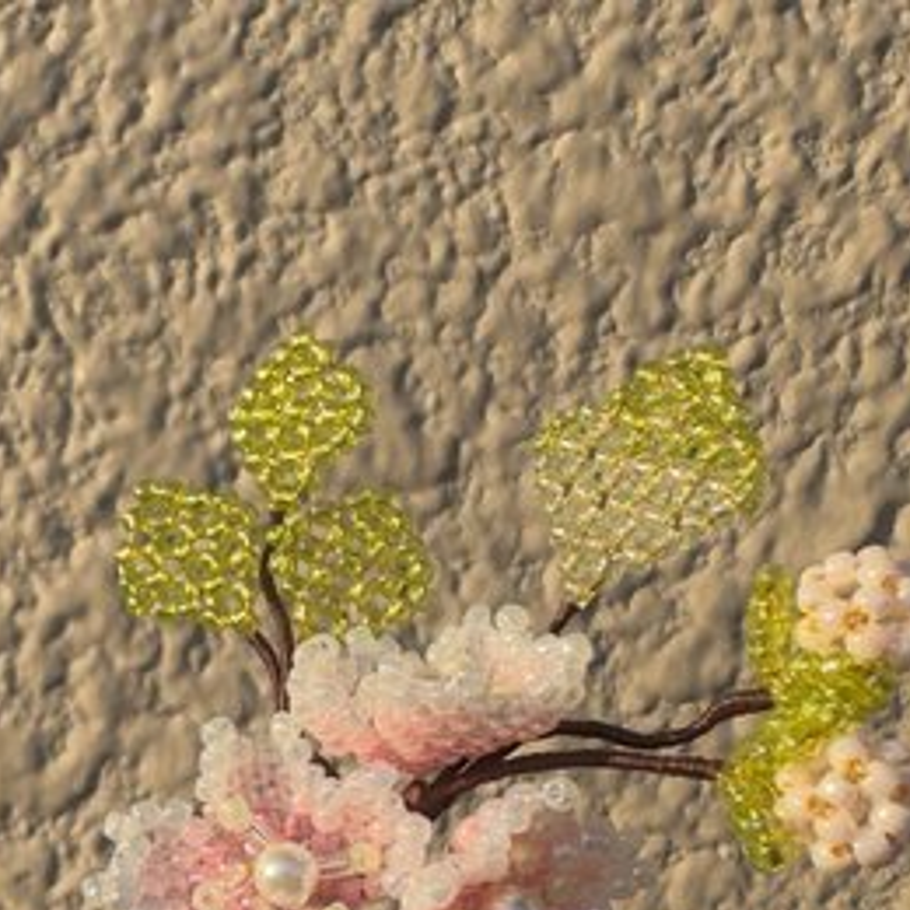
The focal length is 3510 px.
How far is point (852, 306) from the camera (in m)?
0.405
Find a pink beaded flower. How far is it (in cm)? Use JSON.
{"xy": [267, 890], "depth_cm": 28.6}
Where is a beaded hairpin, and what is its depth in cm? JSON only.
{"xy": [526, 852], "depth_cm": 28.8}
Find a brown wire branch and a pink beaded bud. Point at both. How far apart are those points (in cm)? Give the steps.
Brown wire branch: pixel (589, 754), depth ≈ 30.8 cm
Pink beaded bud: pixel (869, 607), depth ≈ 28.5 cm
Offset in the image plane ≈ 2.3 cm
Depth offset = 30.8 - 28.5 = 2.3 cm
Straight-line distance = sqrt(offset in the image plane^2 + depth offset^2) = sqrt(2.3^2 + 2.3^2) = 3.3 cm
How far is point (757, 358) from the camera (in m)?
0.407
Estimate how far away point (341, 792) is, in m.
0.288
